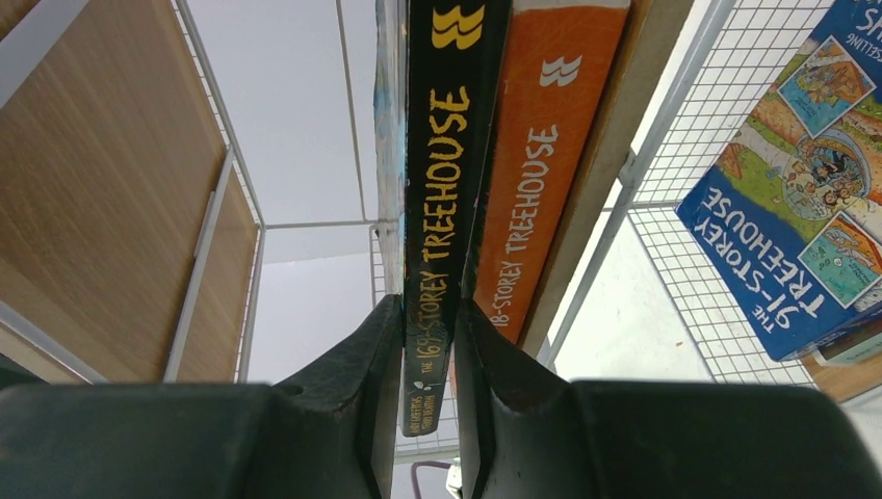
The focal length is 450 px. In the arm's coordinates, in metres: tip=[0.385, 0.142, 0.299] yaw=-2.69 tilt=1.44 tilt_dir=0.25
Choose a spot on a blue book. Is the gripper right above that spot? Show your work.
Blue book: pixel (779, 212)
Spot straight below the gripper: (428, 303)
Gap right in the picture: about -0.094 m (as if seen from straight overhead; perspective puts the point's pixel right of the landing spot)
Gap up in the picture: about -0.047 m (as if seen from straight overhead; perspective puts the point's pixel above the landing spot)
Picture right, in the arm's axes = (cos(yaw), sin(yaw)) = (cos(-2.69), sin(-2.69)) = (-0.900, -0.436)
Picture up, in the arm's axes = (-sin(yaw), cos(yaw)) = (0.436, -0.900)
Move = gap right * picture right + gap up * picture up = -0.094 * (-0.900, -0.436) + (-0.047) * (0.436, -0.900) = (0.064, 0.083) m
New position = tip + move = (0.385, 0.142) + (0.064, 0.083) = (0.449, 0.225) m
Distance to move = sqrt(0.064^2 + 0.083^2) = 0.105 m
Lined up (within 0.02 m)? 0.105 >= 0.02, so no
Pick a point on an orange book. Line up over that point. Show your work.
Orange book: pixel (565, 35)
Spot straight below the gripper: (428, 303)
Gap right in the picture: about 0.017 m
Gap up in the picture: about 0.085 m
Picture right, in the arm's axes = (cos(yaw), sin(yaw)) = (cos(-2.69), sin(-2.69)) = (-0.900, -0.436)
Picture up, in the arm's axes = (-sin(yaw), cos(yaw)) = (0.436, -0.900)
Move = gap right * picture right + gap up * picture up = 0.017 * (-0.900, -0.436) + 0.085 * (0.436, -0.900) = (0.022, -0.084) m
New position = tip + move = (0.385, 0.142) + (0.022, -0.084) = (0.407, 0.058) m
Distance to move = sqrt(0.022^2 + (-0.084)^2) = 0.087 m
Lined up before moving (within 0.02 m)? 0.087 >= 0.02, so no
